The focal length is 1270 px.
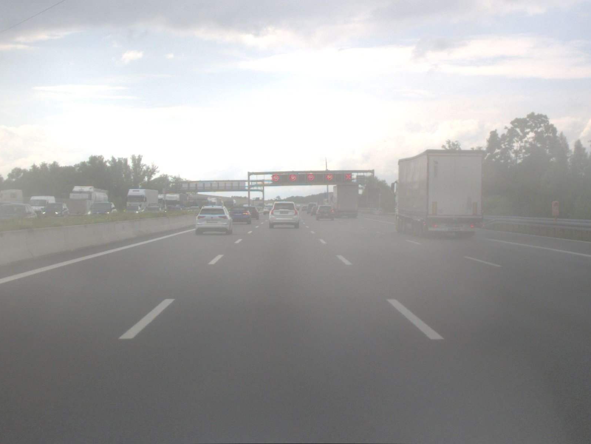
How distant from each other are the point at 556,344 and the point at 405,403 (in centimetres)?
481

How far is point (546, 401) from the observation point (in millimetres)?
9839

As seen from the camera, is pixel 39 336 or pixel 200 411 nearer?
pixel 200 411

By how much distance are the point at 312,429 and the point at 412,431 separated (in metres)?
0.68

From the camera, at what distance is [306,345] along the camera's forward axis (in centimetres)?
1362

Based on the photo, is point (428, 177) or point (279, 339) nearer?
point (279, 339)

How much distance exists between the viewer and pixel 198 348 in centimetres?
1324

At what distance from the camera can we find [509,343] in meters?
13.9

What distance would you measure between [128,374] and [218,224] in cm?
4991

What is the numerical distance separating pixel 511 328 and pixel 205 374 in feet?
17.7

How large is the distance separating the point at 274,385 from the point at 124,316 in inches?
275

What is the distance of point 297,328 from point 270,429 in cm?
698

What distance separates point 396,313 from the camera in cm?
1763

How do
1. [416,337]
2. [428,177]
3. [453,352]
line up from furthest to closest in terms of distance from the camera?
1. [428,177]
2. [416,337]
3. [453,352]

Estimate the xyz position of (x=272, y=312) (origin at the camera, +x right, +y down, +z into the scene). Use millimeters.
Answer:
(-321, 1257, 17826)

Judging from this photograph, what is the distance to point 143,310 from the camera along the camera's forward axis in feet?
58.2

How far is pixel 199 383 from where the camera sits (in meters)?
10.6

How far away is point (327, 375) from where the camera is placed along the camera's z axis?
1121 cm

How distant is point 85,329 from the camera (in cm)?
1517

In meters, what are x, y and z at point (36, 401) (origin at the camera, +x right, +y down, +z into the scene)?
(-2.01, 1.38, 9.81)

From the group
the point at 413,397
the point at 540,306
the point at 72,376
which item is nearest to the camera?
the point at 413,397

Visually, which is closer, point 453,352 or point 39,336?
point 453,352

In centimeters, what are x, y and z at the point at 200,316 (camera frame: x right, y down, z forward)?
(-128, 126, 1705)
